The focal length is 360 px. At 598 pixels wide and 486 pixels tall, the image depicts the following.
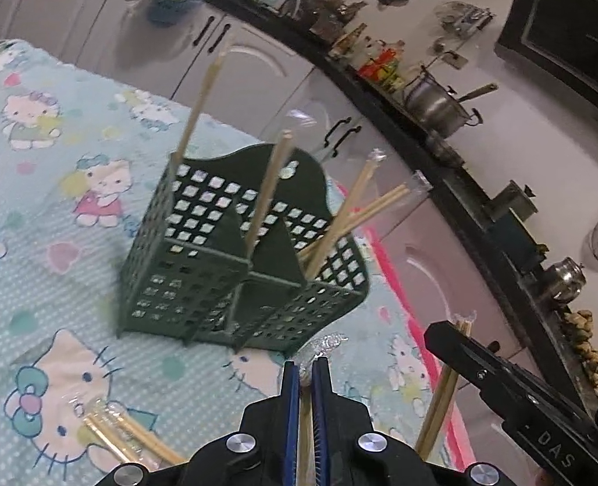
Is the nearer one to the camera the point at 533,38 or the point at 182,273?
the point at 182,273

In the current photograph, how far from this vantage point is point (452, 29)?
151.8cm

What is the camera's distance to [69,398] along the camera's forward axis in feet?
0.60

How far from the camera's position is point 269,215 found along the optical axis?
301 millimetres

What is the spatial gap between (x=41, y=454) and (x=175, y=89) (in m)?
1.33

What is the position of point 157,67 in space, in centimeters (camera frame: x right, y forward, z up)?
(-50.9, 113.3, 65.7)

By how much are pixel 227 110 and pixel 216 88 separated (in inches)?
4.38

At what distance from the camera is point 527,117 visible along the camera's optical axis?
45.20 inches

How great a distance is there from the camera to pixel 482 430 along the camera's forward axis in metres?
0.52

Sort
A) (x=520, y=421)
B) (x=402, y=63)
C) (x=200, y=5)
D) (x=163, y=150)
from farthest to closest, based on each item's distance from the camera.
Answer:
(x=402, y=63) → (x=200, y=5) → (x=163, y=150) → (x=520, y=421)

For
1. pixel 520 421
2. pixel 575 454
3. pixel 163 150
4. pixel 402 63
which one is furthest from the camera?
pixel 402 63

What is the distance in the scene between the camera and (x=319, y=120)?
3.910 ft

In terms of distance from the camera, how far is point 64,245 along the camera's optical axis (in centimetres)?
26.1

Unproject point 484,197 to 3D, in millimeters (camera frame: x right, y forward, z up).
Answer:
(691, 1212, 190)

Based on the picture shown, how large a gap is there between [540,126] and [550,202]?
325 millimetres

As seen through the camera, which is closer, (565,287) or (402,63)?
(565,287)

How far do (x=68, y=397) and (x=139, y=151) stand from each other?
0.32 m

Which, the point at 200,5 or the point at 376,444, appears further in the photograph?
the point at 200,5

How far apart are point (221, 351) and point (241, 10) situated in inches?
47.73

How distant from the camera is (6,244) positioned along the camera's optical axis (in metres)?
0.22

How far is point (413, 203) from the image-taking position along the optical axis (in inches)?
31.35

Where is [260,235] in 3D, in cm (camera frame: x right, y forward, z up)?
(-3.4, 31.5, 0.7)

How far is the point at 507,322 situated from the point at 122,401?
60.2 cm
